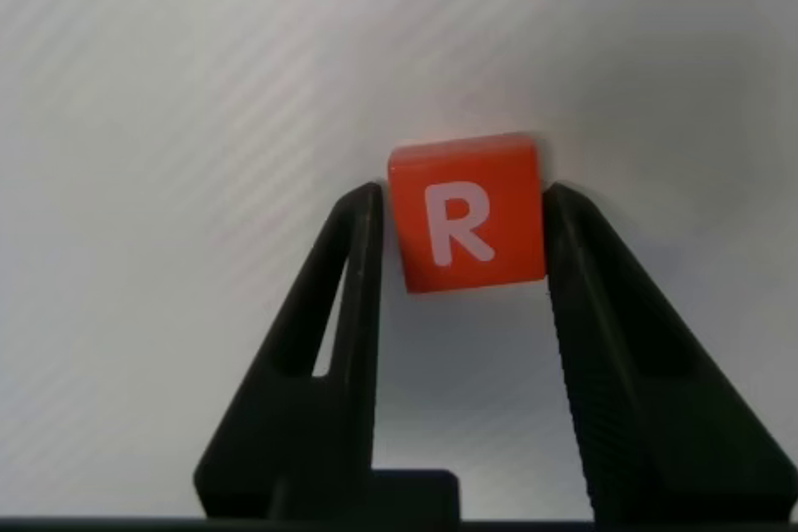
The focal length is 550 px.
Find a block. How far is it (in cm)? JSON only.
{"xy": [465, 183], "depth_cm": 10.8}
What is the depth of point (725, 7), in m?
0.11
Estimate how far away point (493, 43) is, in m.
0.11
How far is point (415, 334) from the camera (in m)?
0.14
